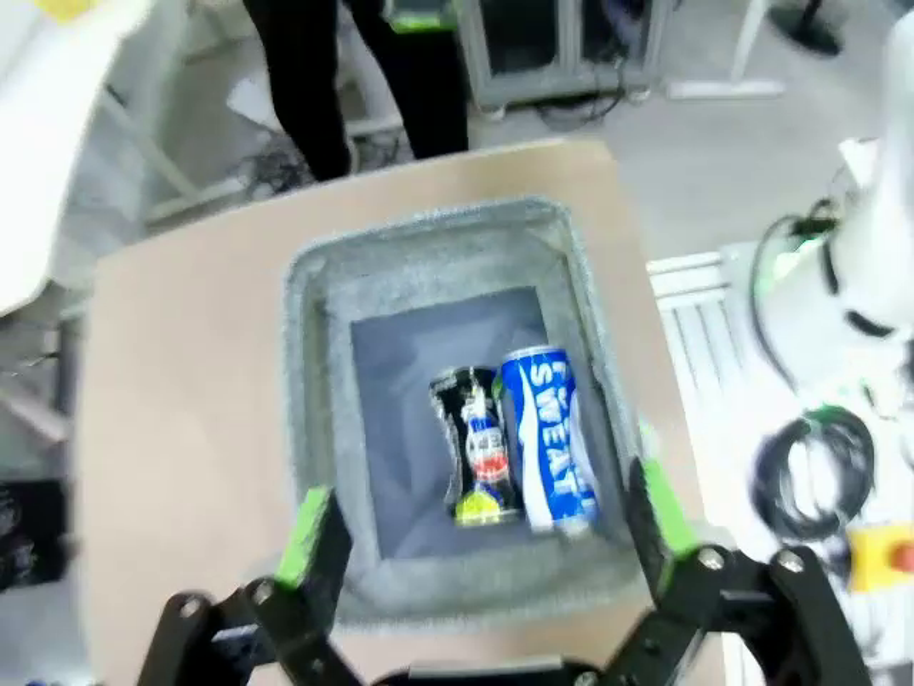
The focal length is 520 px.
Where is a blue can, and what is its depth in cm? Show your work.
Pixel: (537, 379)
Endpoints: (529, 347), (568, 532)
Span in pixels = √((568 − 529)² + (532 − 347)²) = 189 px
Real span ≈ 12.9 cm
Distance = focal length × real span / span in pixels = 520 × 12.9 / 189 = 35.5 cm
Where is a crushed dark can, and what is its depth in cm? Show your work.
Pixel: (480, 496)
Endpoints: (457, 370), (487, 524)
Span in pixels = √((487 − 457)² + (524 − 370)²) = 157 px
Real span ≈ 10.9 cm
Distance = focal length × real span / span in pixels = 520 × 10.9 / 157 = 36.1 cm
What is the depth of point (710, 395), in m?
0.511
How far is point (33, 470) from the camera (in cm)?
137.1
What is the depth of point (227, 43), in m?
1.953
